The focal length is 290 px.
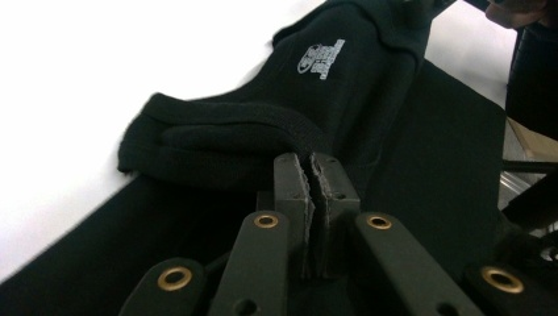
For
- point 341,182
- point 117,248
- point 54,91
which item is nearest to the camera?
point 341,182

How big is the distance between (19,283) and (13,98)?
0.106m

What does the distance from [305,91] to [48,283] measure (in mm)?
153

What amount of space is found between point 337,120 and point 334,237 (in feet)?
0.275

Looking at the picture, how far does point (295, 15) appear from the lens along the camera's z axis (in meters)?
0.284

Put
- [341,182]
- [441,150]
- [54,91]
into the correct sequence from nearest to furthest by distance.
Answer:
1. [341,182]
2. [54,91]
3. [441,150]

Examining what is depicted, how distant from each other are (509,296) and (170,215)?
0.428ft

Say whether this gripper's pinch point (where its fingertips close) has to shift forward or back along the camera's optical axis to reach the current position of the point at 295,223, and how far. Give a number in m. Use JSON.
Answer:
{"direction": "back", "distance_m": 0.032}

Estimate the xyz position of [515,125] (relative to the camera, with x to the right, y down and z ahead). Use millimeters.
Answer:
(1276, -170, 1516)

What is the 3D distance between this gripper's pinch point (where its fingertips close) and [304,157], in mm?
7

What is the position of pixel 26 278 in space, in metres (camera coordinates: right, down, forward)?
(-0.106, 0.051, 0.120)

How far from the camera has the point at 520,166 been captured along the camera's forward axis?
1.271 m

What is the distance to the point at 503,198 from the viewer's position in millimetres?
1184

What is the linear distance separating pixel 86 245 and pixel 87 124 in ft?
0.249

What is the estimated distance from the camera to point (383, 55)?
18.4 centimetres

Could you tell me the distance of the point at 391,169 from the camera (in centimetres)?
21.0

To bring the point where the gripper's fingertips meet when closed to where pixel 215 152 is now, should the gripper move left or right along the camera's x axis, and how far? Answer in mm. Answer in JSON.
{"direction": "left", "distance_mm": 39}

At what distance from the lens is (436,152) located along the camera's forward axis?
0.769 feet

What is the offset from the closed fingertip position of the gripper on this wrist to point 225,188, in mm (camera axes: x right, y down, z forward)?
(-34, 8, 16)

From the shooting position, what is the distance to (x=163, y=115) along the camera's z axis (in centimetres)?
16.4

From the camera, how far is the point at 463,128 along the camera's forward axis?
262mm

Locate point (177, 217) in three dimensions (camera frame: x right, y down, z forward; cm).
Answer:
(-5.0, 3.0, 14.1)

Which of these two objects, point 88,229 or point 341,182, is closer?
point 341,182

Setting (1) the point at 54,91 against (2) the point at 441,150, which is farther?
(2) the point at 441,150

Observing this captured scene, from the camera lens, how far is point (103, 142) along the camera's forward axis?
0.162 meters

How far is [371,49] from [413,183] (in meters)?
0.101

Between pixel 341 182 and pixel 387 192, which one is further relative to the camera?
pixel 387 192
